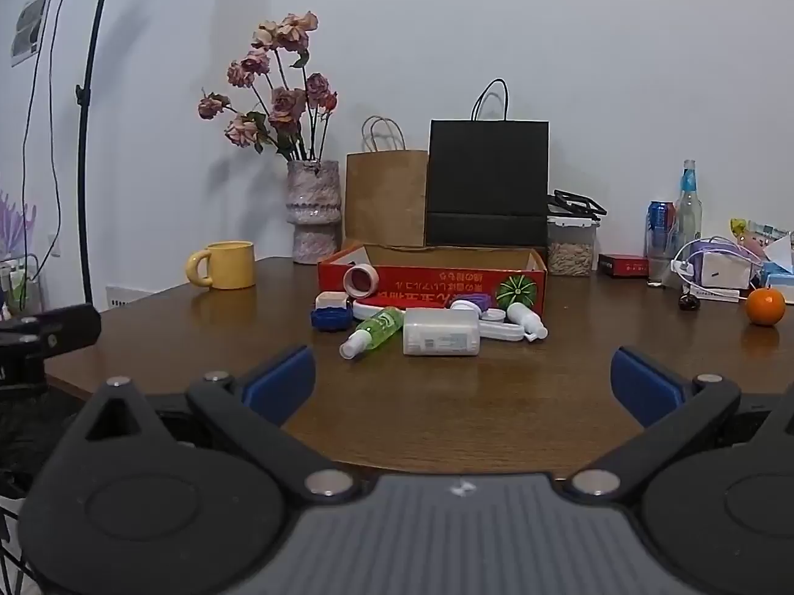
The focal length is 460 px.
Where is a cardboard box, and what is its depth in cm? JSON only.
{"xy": [431, 273], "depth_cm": 63.7}
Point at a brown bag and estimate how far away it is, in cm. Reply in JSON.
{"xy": [383, 182], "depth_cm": 103.3}
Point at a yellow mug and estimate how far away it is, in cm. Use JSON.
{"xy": [230, 265], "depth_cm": 74.2}
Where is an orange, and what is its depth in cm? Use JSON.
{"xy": [764, 303], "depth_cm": 56.8}
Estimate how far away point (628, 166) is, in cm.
101.7
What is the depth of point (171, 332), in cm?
50.3
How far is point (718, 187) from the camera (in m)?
0.991
